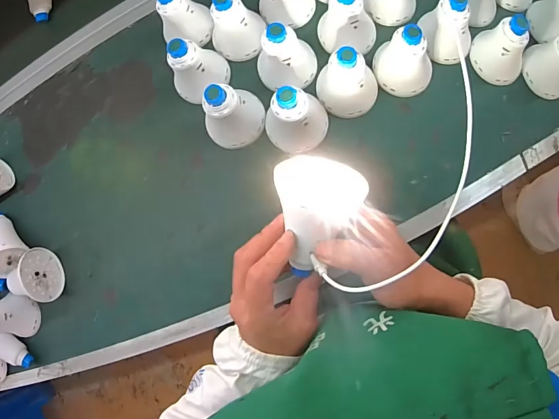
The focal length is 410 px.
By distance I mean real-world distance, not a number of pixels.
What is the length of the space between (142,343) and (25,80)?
0.406 m

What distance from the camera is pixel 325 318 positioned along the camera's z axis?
342mm

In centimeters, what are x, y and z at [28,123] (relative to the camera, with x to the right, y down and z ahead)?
(-34.7, -11.8, 48.9)

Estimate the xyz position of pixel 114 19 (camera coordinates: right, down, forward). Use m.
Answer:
(-0.215, -0.253, 0.477)

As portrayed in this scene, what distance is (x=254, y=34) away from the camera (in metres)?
0.416

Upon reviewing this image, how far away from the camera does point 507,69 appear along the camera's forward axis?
0.377 meters

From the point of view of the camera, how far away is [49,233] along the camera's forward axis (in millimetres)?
467

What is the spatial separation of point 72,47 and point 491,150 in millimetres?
545

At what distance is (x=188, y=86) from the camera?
42.4cm

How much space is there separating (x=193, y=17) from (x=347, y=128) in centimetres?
21.1

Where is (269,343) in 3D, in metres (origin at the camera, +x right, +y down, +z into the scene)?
(-0.006, 0.103, 0.308)

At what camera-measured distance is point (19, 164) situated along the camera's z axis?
0.484 meters

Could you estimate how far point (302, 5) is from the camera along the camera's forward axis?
42.0 centimetres

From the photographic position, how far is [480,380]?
21.2 cm

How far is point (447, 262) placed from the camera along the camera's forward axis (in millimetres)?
477
